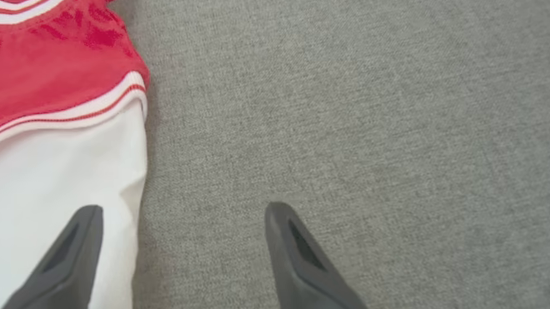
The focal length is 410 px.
Would you say the surface at x=165, y=262 is behind the surface at x=192, y=82, depth-wise, from the camera's view? (yes/no)
no
Which of the surface at x=122, y=240 and the surface at x=138, y=91 is the camera farther from? Answer in a sentence.
The surface at x=138, y=91, it's more distant.
Give the depth of the surface at x=453, y=215 relative to the camera. Tell me briefly.
Looks like 13.9 centimetres.
The surface at x=182, y=175 or the surface at x=515, y=9: which one is nearer the camera? Answer in a sentence.
The nearer one is the surface at x=182, y=175.
How far is the surface at x=122, y=240 located from the surface at x=138, y=91? Answer in a sentence.
I'd say 5.9 centimetres.
The surface at x=182, y=175 is how far from the surface at x=515, y=9? Tell me briefly.
Looks like 15.0 centimetres.
Give me the direct distance from the surface at x=192, y=82 to the surface at x=453, y=215. Answer in a sentence.
I get 11.0 centimetres.
